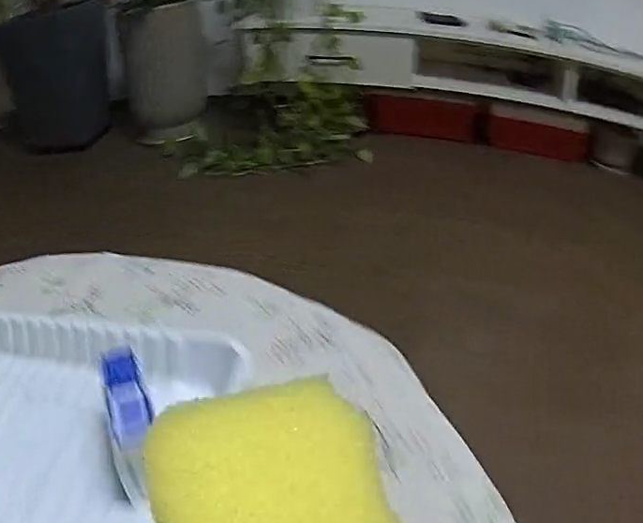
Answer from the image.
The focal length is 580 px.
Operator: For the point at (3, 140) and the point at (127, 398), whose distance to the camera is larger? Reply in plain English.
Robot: In terms of distance to the camera, between the point at (3, 140) and the point at (127, 398) the larger belongs to the point at (3, 140).
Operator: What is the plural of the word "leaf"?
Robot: Leaves
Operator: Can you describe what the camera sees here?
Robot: A yellow sponge and a white plastic tray are on a pale, patterned round table, with a small blue and clear object at the tray. Behind the table is a brown floor, with large plant pots, a trailing green plant and a low white cabinet at the far side. Red boxes sit beneath the cabinet.
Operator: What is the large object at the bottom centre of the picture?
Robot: It is a yellow sponge.
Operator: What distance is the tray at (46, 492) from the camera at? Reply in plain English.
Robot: From where the picture was taken, the tray at (46, 492) is about 301 mm away.
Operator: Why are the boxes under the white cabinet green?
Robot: They aren't green; the boxes under the cabinet are red.
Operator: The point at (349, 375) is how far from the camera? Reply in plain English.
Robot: The camera's distance to the point at (349, 375) comes out to 384 mm.
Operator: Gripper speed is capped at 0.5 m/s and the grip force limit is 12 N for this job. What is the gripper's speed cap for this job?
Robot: The gripper's speed is capped at 0.5 m/s.
